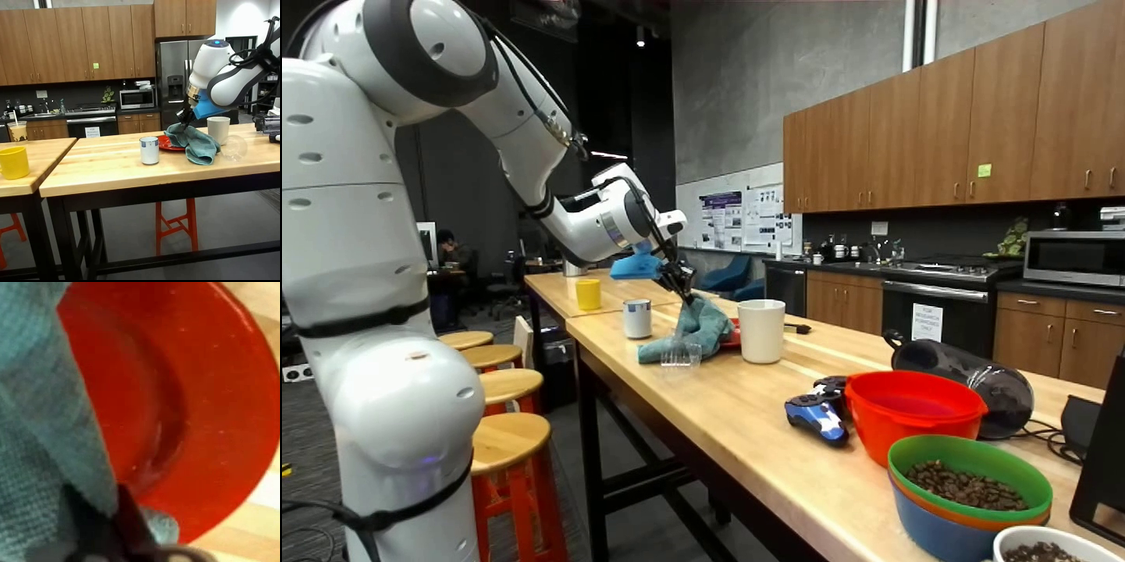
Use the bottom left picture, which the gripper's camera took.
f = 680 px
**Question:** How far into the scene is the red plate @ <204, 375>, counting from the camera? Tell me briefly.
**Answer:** Its depth is about 10.6 inches.

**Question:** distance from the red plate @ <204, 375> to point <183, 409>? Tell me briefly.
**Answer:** That's roughly 0.8 inches.

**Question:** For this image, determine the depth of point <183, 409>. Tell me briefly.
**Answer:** Estimated at 11.3 inches.

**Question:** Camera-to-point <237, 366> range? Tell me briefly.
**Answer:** 10.5 inches or so.

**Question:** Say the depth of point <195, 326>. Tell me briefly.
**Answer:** Around 9.8 inches.

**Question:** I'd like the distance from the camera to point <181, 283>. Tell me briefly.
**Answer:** About 9.2 inches from the camera.

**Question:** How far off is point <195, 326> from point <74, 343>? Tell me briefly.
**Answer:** Looks like 1.8 inches.

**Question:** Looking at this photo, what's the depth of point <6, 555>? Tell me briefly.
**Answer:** Point <6, 555> sits about 6.5 inches away.

